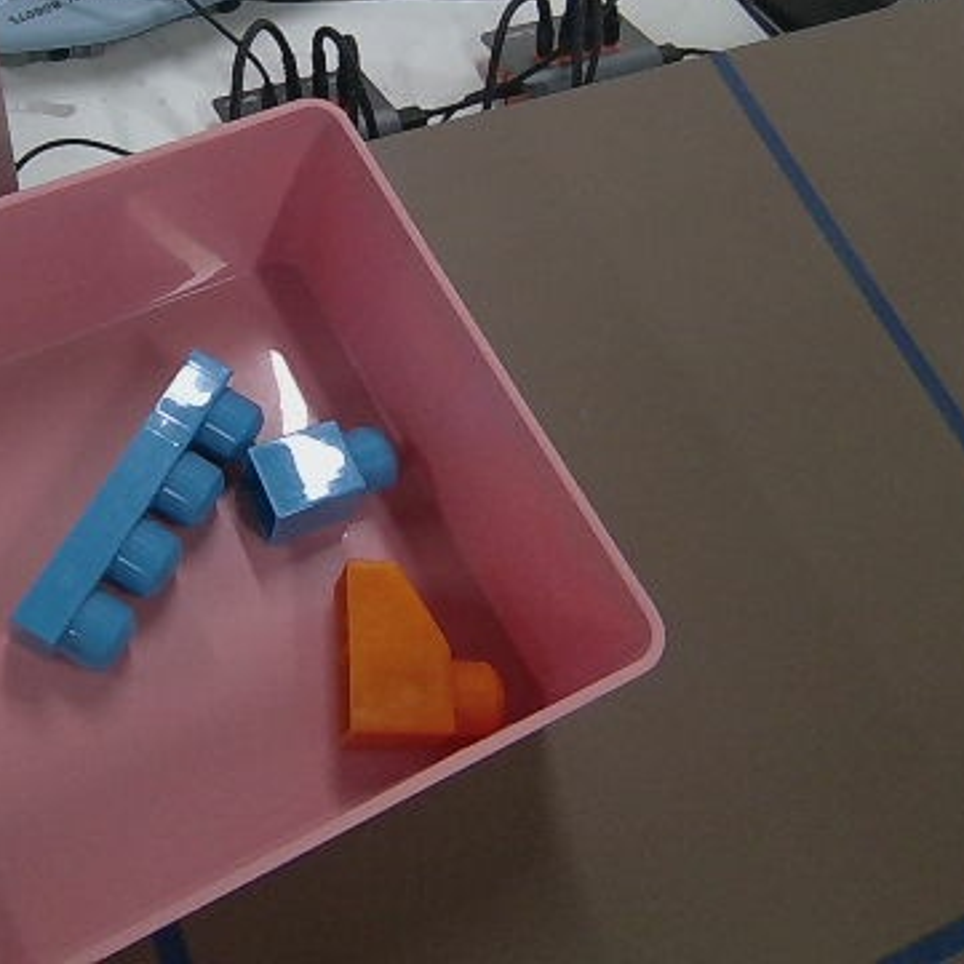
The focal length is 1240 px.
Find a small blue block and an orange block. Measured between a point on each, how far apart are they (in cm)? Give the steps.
Small blue block: at (311, 476), depth: about 47.5 cm
Orange block: at (412, 695), depth: about 44.0 cm
Offset across the image: about 8.2 cm
Depth offset = 47.5 - 44.0 = 3.5 cm
Distance = sqrt(offset across the image^2 + depth offset^2) = sqrt(8.2^2 + 3.5^2) = 8.9 cm
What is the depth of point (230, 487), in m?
0.503
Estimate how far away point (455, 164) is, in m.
0.600
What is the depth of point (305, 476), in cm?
47.5
